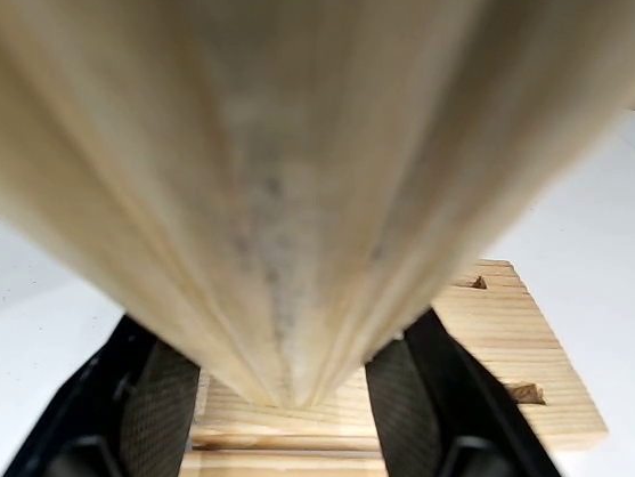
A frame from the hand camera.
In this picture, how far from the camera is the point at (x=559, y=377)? 17.5 centimeters.
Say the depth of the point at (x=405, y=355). 6.6 centimeters.
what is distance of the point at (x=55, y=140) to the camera 5.1 centimeters.
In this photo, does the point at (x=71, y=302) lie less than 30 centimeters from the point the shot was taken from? Yes.
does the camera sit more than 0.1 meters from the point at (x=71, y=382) No.
